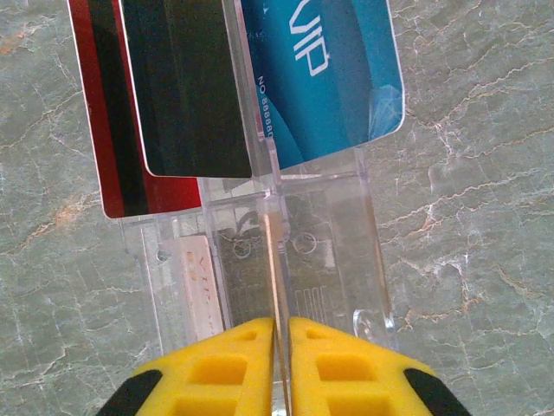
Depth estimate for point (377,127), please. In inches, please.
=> Approximately 3.1 inches.
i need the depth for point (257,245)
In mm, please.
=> Approximately 159 millimeters.
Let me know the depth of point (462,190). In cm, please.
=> Approximately 18.0 centimeters.
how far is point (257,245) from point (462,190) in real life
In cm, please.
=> Approximately 11.3 centimeters.
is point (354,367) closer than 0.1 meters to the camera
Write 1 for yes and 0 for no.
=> 1
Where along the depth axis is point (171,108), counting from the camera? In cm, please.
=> Approximately 9.5 centimeters.
